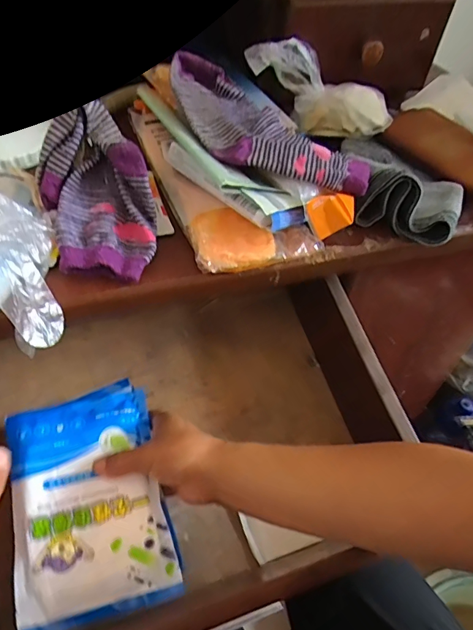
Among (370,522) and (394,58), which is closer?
(370,522)

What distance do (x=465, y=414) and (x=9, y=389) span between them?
73.4 cm

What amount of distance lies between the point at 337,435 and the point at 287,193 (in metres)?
0.259

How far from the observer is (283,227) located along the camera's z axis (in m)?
0.368

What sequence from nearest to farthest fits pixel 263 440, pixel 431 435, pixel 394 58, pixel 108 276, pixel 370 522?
pixel 370 522
pixel 108 276
pixel 263 440
pixel 394 58
pixel 431 435

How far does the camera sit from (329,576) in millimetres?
309

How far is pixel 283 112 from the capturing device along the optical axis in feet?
1.682

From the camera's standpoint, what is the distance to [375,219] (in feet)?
1.341

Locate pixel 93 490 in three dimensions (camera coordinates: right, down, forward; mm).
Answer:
(-121, 149, 370)

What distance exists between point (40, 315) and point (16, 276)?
0.100ft

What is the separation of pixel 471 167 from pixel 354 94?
0.138 m

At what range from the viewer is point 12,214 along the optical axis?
0.316 meters

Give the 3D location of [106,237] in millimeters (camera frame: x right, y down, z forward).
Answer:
(-102, -60, 352)

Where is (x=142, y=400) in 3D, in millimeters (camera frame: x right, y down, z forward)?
(-89, 81, 419)

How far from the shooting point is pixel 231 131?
0.401m

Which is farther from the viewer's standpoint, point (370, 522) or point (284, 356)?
point (284, 356)

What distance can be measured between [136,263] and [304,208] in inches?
5.55

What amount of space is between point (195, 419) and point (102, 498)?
13.3 centimetres

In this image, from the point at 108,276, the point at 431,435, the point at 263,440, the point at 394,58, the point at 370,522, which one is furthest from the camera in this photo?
the point at 431,435

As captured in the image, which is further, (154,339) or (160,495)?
(154,339)

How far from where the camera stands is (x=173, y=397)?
476 millimetres

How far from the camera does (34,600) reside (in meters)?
0.326

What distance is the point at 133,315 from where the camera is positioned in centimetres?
49.5
